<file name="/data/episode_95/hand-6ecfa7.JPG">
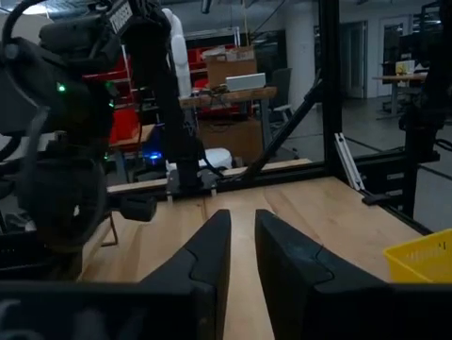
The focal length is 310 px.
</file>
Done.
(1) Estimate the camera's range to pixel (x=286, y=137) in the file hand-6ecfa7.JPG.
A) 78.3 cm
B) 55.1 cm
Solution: A
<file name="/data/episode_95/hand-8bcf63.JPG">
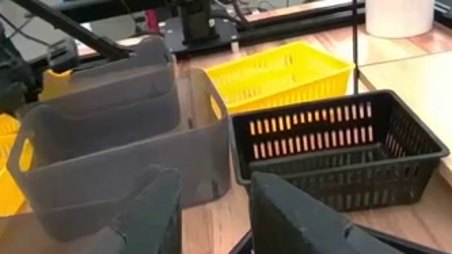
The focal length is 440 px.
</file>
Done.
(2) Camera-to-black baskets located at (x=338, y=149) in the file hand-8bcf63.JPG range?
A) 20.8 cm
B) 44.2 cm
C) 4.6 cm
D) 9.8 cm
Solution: B
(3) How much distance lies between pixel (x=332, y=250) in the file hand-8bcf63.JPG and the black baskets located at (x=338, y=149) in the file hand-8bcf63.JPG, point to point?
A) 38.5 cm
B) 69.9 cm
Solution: A
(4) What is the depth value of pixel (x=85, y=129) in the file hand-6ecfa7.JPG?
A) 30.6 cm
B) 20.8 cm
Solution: A
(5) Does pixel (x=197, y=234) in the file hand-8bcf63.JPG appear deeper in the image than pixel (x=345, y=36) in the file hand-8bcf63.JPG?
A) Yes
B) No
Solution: B
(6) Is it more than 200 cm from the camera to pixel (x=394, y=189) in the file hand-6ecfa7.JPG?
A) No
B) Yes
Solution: A
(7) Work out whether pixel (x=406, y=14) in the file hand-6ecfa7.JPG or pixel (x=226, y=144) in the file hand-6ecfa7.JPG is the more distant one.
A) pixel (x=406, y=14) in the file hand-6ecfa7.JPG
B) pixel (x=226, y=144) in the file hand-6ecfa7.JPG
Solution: A
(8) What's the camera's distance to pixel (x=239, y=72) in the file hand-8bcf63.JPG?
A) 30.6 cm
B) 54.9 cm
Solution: B
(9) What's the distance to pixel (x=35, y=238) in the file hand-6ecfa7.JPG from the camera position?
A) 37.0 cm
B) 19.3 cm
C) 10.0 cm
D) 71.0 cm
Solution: A
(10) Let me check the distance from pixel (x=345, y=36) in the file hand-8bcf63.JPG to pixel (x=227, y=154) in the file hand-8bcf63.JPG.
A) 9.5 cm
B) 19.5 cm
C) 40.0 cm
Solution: C
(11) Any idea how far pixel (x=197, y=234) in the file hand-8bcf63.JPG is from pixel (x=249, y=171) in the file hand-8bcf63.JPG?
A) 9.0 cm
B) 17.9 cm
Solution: A
